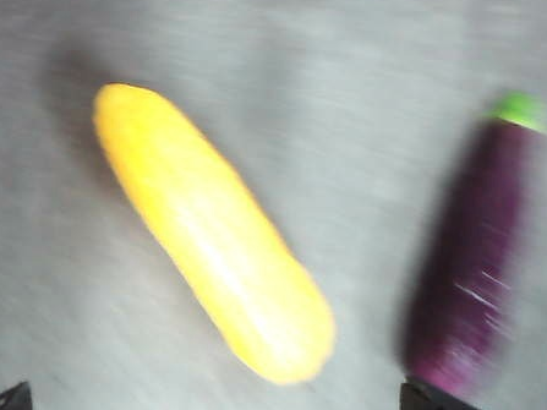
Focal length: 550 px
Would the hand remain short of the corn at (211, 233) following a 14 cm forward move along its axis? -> no
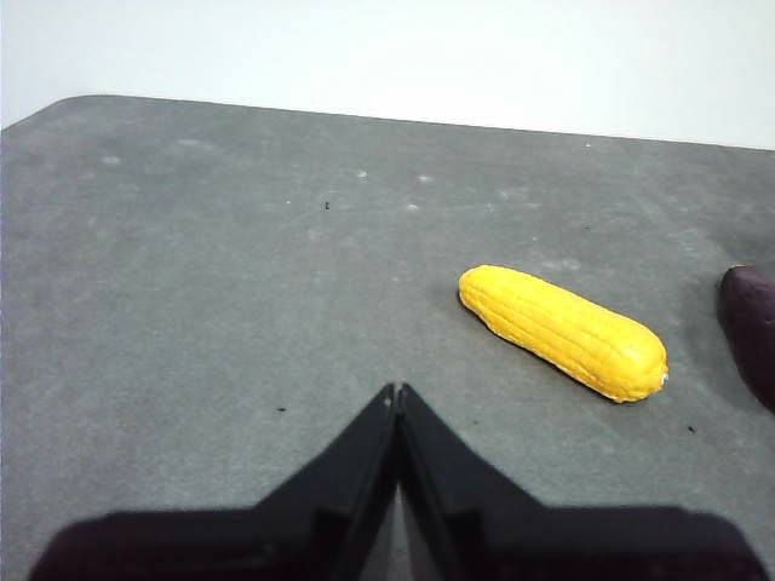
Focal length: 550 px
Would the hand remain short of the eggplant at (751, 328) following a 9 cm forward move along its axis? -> yes
